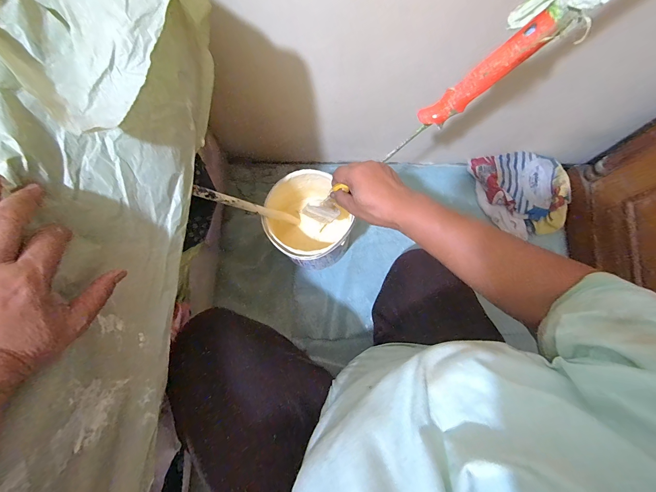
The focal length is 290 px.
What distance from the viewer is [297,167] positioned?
0.795 m

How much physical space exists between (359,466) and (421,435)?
1.96 inches

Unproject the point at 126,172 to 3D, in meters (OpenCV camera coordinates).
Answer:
(-0.204, -0.075, 0.298)

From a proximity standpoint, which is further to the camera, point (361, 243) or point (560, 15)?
point (361, 243)

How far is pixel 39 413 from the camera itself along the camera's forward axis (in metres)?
0.237

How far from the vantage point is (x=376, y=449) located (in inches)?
8.31

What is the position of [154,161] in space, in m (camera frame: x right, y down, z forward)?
(-0.183, -0.089, 0.309)

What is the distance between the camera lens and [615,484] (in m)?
0.157

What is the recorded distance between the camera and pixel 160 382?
0.350 metres

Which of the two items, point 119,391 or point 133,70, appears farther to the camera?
point 119,391

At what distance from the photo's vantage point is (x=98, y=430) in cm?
29.6

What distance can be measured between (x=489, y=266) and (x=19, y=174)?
451 mm

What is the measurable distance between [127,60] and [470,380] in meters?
0.389

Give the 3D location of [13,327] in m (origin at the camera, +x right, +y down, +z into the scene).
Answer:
(-0.218, 0.057, 0.204)

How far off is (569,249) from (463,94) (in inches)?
22.24

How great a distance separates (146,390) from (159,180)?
239 mm

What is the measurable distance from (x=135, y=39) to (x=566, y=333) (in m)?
0.431

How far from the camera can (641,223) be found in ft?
1.832

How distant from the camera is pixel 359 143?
2.366ft

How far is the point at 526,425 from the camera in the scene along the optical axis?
20.3 centimetres

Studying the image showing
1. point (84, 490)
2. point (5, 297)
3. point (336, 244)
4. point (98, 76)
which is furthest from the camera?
point (336, 244)

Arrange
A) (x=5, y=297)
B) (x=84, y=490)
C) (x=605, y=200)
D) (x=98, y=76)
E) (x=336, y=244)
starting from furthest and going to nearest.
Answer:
1. (x=605, y=200)
2. (x=336, y=244)
3. (x=84, y=490)
4. (x=98, y=76)
5. (x=5, y=297)

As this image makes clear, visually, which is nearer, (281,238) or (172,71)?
(172,71)
